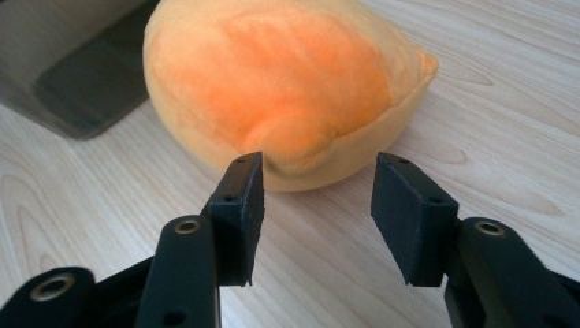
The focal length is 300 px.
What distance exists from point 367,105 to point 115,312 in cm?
12.9

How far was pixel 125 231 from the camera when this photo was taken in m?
0.190

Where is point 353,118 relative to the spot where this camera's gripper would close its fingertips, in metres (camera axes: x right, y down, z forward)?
(0.023, -0.029, 0.034)

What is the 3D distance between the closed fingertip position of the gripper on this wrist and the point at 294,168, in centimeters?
2.3

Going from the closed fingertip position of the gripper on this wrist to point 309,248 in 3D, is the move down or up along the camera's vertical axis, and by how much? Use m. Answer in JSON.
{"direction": "down", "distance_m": 0.041}

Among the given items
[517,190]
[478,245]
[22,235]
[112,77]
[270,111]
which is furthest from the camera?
[112,77]

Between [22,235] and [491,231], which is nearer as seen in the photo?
[491,231]

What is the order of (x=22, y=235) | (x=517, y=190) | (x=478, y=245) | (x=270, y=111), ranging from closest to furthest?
(x=478, y=245), (x=270, y=111), (x=517, y=190), (x=22, y=235)

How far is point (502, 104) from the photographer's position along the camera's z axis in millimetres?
192

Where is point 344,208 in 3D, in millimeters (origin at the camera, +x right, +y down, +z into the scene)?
(32, 26, 175)

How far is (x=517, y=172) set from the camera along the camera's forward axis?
169mm

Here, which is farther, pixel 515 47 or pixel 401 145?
pixel 515 47

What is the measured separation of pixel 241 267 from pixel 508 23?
268 millimetres

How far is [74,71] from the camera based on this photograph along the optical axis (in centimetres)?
21.7

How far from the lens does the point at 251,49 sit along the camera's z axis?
140mm

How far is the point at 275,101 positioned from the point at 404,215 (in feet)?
0.266

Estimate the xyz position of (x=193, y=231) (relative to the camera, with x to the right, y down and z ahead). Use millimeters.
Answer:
(-22, 16, 69)

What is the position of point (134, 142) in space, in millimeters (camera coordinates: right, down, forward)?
(-117, -16, 225)

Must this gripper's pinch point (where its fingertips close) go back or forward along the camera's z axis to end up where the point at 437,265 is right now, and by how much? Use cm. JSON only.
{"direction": "back", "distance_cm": 3.6}

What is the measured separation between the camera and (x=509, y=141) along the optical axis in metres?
0.179

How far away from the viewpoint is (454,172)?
17.5 centimetres

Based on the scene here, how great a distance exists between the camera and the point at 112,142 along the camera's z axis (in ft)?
0.749

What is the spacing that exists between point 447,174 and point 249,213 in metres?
0.141

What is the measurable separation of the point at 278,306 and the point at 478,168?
139 mm

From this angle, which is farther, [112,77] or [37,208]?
[112,77]

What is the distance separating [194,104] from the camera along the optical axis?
14.1 centimetres

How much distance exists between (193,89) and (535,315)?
0.458 ft
